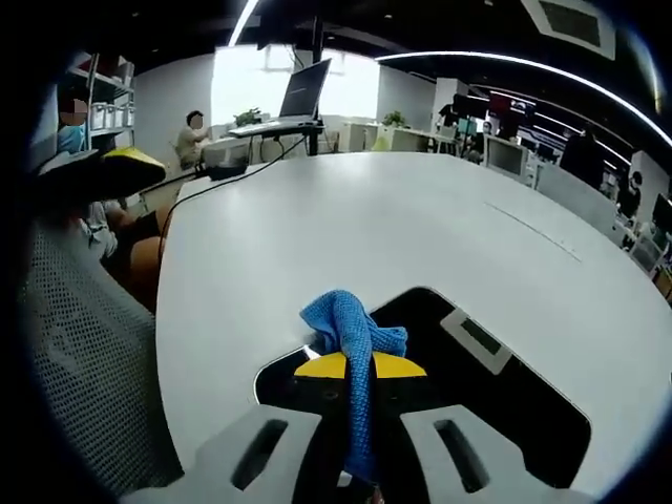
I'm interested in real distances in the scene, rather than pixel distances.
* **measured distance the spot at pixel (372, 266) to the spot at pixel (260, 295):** 10.6 cm
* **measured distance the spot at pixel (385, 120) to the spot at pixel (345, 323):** 479.4 cm
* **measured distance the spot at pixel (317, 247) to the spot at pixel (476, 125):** 425.9 cm
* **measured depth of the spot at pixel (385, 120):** 394.3 cm
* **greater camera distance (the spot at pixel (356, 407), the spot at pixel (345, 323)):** the spot at pixel (345, 323)
